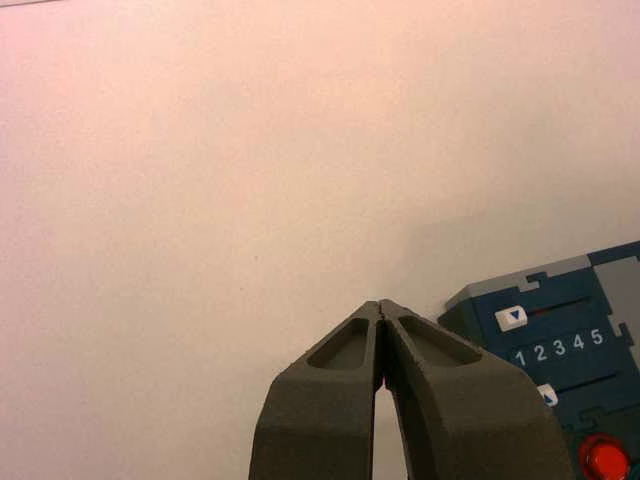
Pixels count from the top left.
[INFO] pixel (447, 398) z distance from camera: 77 mm
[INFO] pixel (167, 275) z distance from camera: 411 mm
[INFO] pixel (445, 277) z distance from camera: 399 mm
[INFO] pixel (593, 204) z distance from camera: 418 mm
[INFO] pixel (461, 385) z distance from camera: 80 mm
